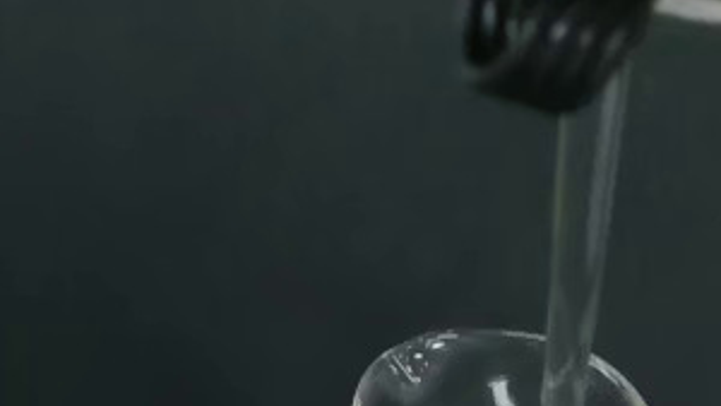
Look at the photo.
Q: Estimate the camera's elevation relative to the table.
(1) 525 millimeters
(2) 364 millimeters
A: (2) 364 millimeters
